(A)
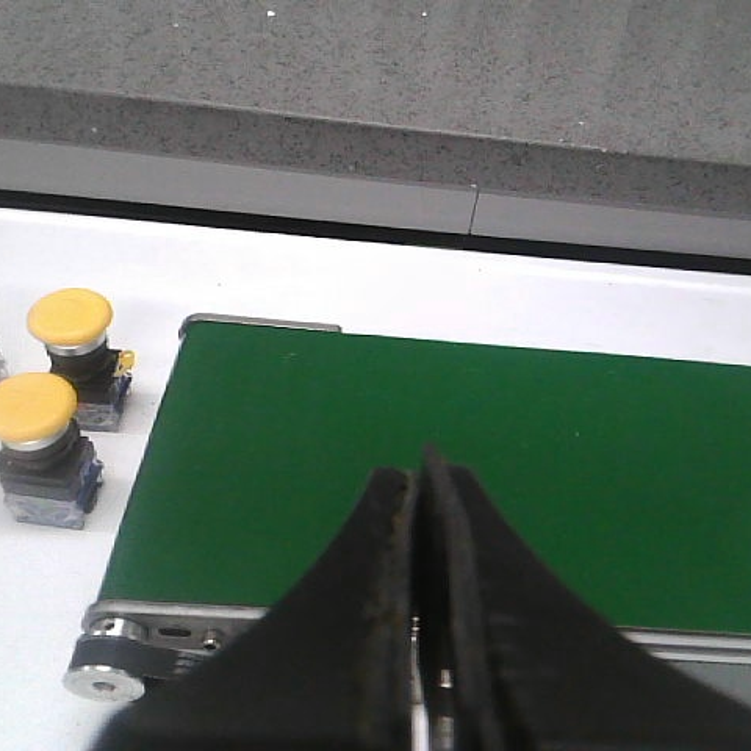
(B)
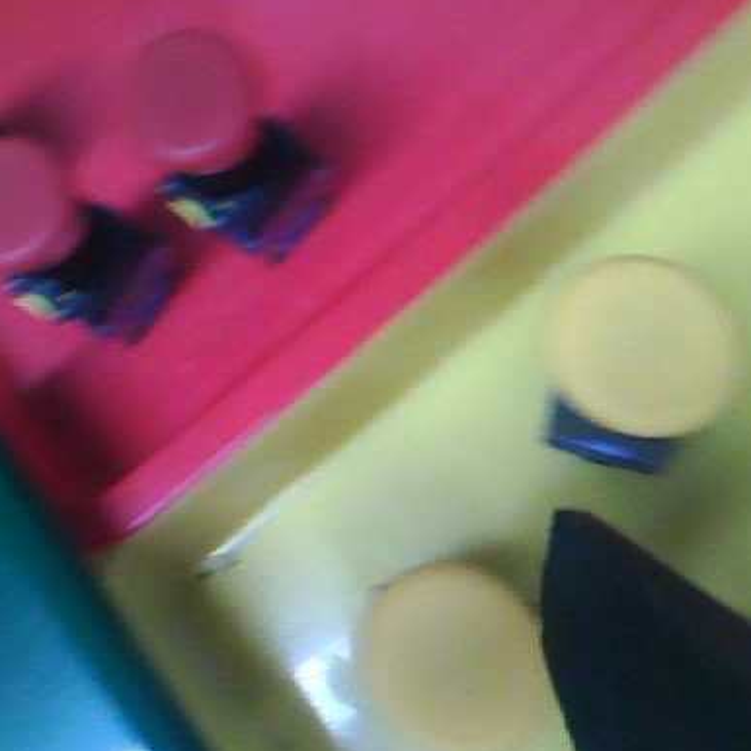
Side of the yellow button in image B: right.
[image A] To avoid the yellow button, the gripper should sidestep right.
